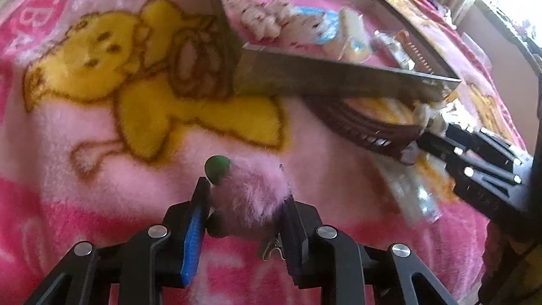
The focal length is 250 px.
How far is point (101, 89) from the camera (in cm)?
15.3
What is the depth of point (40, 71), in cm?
13.7
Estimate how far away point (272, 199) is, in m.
0.10
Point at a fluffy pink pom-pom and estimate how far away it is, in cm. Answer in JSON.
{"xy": [246, 198], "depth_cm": 9.3}
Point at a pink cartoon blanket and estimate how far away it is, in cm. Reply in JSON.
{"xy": [82, 116], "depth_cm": 13.3}
